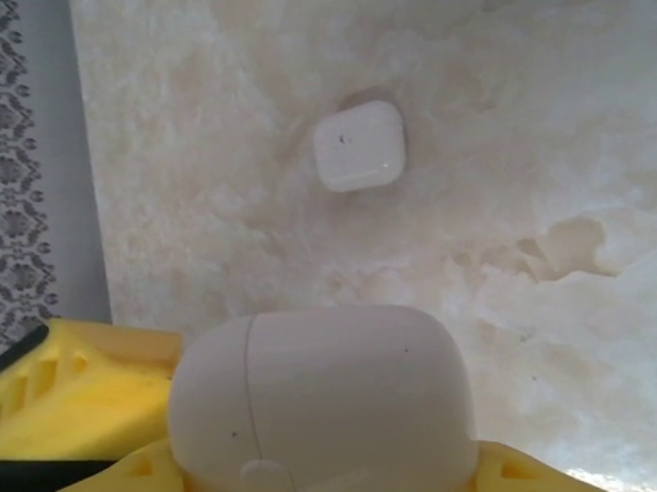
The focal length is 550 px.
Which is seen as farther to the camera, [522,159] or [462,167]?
[462,167]

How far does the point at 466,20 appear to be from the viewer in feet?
0.882

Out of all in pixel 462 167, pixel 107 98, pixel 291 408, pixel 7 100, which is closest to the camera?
pixel 291 408

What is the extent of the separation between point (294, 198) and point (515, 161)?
16.0 centimetres

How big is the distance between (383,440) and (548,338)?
20.9 cm

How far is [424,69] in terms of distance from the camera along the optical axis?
288 millimetres

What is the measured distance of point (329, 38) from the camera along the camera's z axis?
1.098ft

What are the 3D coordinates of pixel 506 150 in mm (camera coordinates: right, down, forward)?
(83, -45, 261)

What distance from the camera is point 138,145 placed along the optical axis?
52.7 centimetres

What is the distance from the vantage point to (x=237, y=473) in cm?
7.3

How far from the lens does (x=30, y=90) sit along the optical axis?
0.638m

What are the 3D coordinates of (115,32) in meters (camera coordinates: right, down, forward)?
(-0.204, -0.205, 0.536)

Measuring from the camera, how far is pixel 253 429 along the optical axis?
71 millimetres

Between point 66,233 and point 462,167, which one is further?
point 66,233

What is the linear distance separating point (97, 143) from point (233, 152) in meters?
0.255

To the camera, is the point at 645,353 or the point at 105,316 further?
the point at 105,316

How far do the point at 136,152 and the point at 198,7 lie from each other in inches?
6.33

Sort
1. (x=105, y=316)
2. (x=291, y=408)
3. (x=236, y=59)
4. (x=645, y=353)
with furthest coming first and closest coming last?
(x=105, y=316), (x=236, y=59), (x=645, y=353), (x=291, y=408)

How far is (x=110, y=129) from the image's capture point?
569mm

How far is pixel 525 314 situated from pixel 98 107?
49.7 cm

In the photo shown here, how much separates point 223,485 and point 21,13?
719 mm

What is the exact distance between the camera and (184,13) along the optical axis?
445 mm

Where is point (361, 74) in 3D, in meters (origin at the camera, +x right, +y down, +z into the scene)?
(0.019, -0.098, 0.319)
